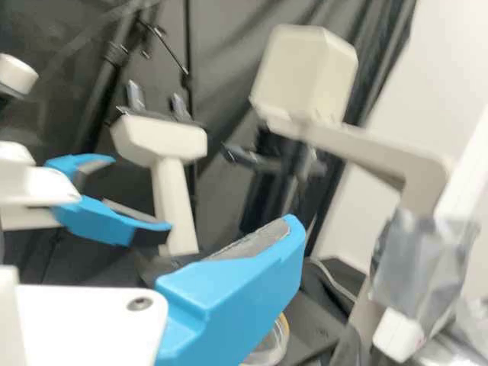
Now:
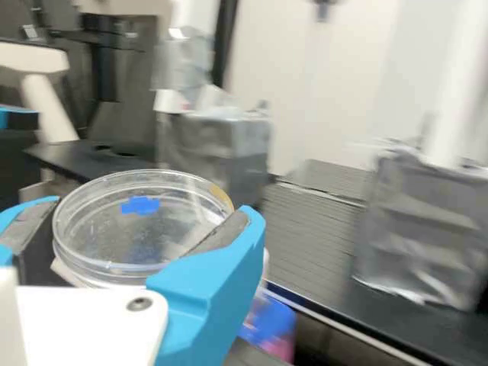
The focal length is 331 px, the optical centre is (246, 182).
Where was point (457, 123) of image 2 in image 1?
out of view
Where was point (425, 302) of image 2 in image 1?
out of view
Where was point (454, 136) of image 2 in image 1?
out of view
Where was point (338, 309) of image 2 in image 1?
out of view
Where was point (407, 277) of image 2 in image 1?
out of view
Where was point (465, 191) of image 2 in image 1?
out of view
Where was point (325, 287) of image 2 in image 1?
out of view
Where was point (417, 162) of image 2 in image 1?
out of view
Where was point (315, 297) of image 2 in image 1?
out of view
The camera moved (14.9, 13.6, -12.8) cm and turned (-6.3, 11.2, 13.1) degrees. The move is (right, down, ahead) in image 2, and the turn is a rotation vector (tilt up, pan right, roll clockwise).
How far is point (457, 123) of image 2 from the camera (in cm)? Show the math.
Same point in image 1: out of view, so can't triangulate
Depth by eye ~ 24.8 cm
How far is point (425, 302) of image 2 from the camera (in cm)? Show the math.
Same point in image 1: out of view, so can't triangulate
Depth by eye ~ 30.4 cm
